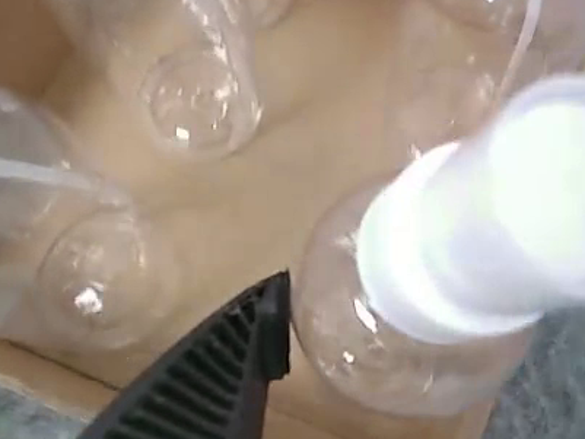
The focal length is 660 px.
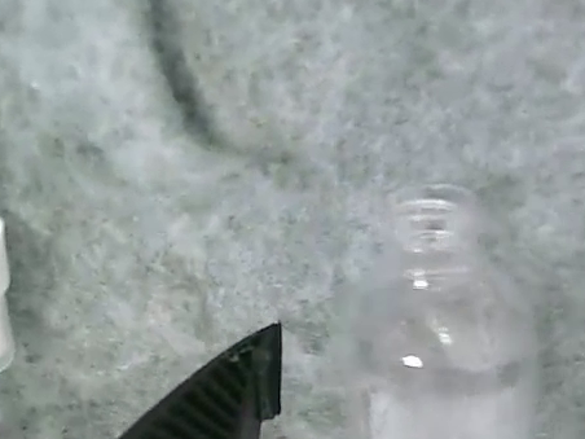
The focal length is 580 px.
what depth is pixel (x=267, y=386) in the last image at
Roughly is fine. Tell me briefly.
About 12 cm from the camera.
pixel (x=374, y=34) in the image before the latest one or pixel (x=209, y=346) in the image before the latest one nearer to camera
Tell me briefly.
Pixel (x=209, y=346) in the image before the latest one.
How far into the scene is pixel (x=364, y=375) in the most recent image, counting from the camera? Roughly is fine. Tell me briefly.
Estimated at 15 cm.
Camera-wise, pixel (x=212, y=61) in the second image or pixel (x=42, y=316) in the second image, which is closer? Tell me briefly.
Closer: pixel (x=212, y=61) in the second image
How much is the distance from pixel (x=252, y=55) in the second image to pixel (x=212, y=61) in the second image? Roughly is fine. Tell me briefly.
About 1 cm apart.
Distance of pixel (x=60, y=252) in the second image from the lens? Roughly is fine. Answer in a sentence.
It's about 16 cm away.
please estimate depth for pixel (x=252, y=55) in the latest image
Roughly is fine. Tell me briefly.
Around 13 cm.
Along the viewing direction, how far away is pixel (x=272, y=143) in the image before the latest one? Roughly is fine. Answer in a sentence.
Pixel (x=272, y=143) in the image before the latest one sits about 21 cm away.
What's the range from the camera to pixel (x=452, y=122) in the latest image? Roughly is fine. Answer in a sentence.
Its depth is about 12 cm.
